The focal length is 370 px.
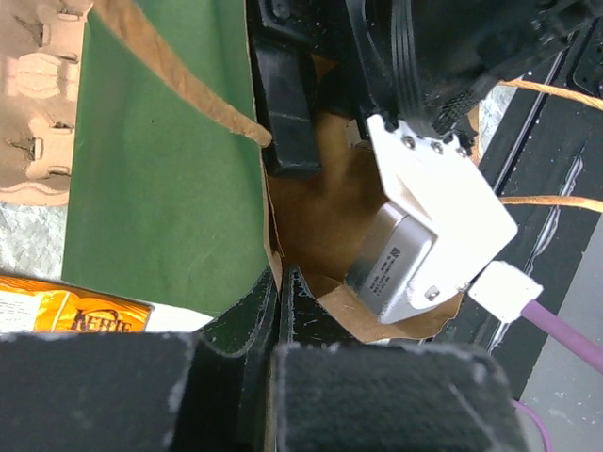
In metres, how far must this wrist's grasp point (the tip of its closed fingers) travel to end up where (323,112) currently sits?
0.07

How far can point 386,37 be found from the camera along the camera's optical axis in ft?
0.43

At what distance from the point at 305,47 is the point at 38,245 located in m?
0.34

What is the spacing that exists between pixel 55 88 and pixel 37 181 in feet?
0.27

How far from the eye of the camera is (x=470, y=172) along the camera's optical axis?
154 mm

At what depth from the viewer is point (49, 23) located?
1.095ft

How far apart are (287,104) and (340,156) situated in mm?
37

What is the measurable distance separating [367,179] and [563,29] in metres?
0.08

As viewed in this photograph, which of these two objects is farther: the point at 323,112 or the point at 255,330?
the point at 323,112

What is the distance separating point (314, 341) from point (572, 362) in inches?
18.21

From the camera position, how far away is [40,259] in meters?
0.35

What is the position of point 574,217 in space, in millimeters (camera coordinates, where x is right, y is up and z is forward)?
(308, 13, 410)

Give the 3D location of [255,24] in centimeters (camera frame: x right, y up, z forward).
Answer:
(-1.6, 7.5, 13.4)

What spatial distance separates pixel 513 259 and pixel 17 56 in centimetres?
52.7

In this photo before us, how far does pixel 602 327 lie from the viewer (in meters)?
0.41

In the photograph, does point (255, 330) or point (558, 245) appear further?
point (558, 245)

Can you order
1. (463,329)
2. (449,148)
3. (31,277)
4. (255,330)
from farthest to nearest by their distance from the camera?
1. (463,329)
2. (31,277)
3. (449,148)
4. (255,330)

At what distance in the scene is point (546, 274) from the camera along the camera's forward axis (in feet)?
1.33

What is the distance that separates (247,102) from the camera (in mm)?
133

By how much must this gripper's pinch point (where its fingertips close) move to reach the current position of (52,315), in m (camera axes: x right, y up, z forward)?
(-0.221, -0.063, 0.184)

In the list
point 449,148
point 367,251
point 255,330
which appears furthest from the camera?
point 449,148

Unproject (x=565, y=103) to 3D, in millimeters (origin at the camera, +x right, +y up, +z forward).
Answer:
(304, 143, 417)

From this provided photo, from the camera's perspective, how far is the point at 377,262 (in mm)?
130

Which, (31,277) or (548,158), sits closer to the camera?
(31,277)

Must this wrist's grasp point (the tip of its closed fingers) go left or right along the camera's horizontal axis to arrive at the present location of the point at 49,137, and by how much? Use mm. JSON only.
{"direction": "left", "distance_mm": 213}

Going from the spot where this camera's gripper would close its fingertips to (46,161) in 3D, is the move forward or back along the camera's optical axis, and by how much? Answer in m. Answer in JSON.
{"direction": "forward", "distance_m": 0.171}

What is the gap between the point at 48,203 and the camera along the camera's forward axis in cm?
34.1
